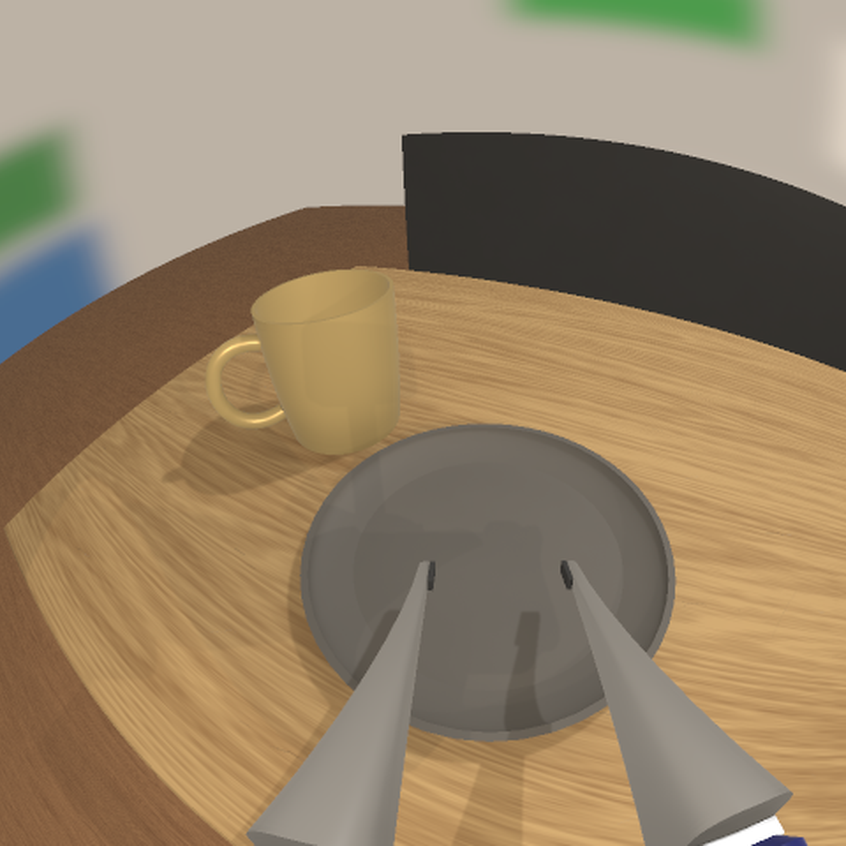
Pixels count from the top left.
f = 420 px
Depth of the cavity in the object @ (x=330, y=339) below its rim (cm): 8.3
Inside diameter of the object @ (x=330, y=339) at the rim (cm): 7.9
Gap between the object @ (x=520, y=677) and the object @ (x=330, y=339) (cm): 1.9
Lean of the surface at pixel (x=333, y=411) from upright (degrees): 4
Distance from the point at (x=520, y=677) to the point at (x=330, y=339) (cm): 17.5
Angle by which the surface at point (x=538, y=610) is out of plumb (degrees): 90
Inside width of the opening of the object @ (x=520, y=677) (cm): 16.6
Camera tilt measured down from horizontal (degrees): 39
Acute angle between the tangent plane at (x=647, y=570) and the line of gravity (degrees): 67
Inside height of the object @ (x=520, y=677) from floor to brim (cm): 1.0
